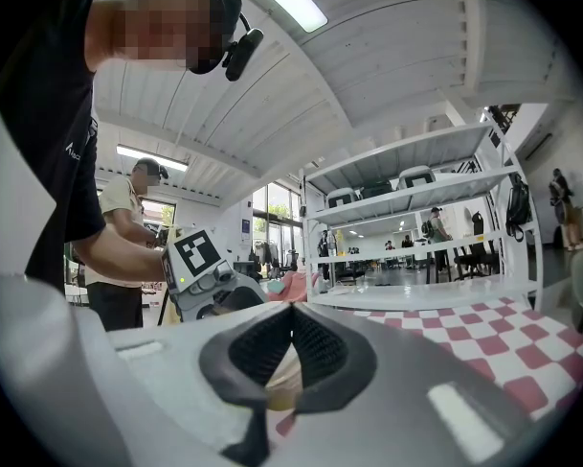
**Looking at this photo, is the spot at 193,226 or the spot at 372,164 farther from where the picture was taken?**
spot at 193,226

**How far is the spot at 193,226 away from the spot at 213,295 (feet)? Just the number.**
13.1

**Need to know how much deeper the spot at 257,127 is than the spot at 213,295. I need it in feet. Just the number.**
5.6

